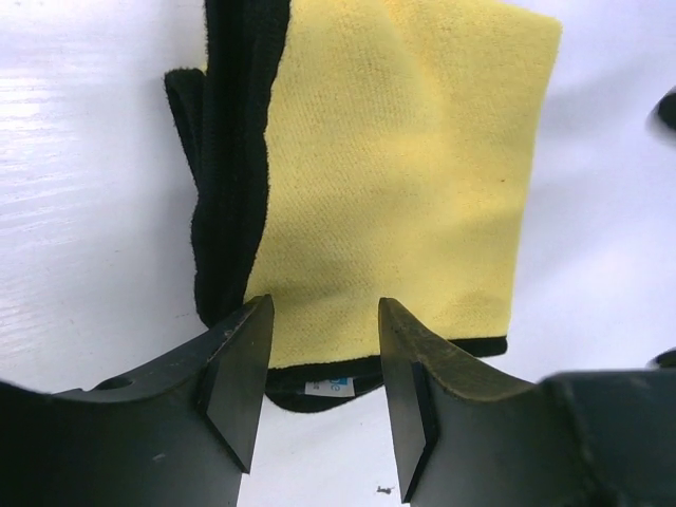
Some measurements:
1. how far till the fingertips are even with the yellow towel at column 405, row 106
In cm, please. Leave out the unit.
5.4
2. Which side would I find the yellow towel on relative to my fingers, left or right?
right
